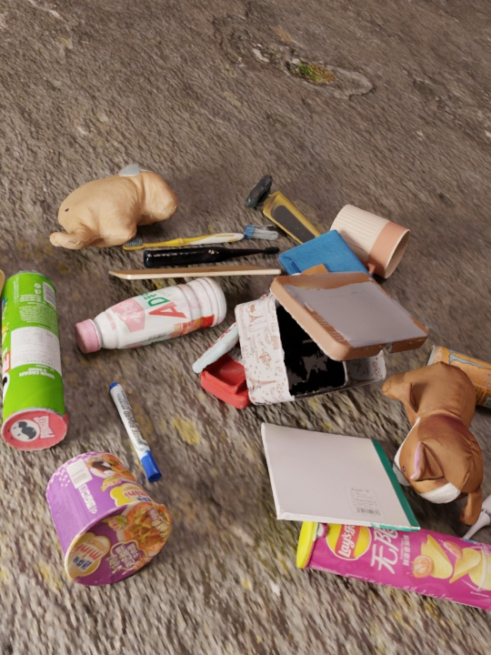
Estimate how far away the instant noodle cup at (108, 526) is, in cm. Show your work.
Edge pixels: (103, 451), (103, 584)
Actual size parallel to the image plane ≈ 13.5 cm
Size in pixels = 584 − 451 = 133 px
Focal length ≈ 830 px
Distance = focal length × actual size ÷ size in pixels = 830 × 13.5 ÷ 133 = 84.2 cm
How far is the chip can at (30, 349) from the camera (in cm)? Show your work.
Edge pixels: (30, 271), (32, 451)
Actual size parallel to the image plane ≈ 21.5 cm
Size in pixels = √((32 − 30)² + (451 − 271)²) = 180 px
Distance = focal length × actual size ÷ size in pixels = 830 × 21.5 ÷ 180 = 99.1 cm
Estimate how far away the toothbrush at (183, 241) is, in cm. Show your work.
Edge pixels: (122, 246), (244, 236)
Actual size parallel to the image plane ≈ 18.5 cm
Size in pixels = √((244 − 122)² + (246 − 236)²) = 122 px
Distance = focal length × actual size ÷ size in pixels = 830 × 18.5 ÷ 122 = 125.9 cm
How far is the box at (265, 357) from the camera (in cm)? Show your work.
Edge pixels: (263, 295), (285, 402)
Actual size parallel to the image plane ≈ 14.2 cm
Size in pixels = √((285 − 263)² + (402 − 295)²) = 109 px
Distance = focal length × actual size ÷ size in pixels = 830 × 14.2 ÷ 109 = 108.1 cm
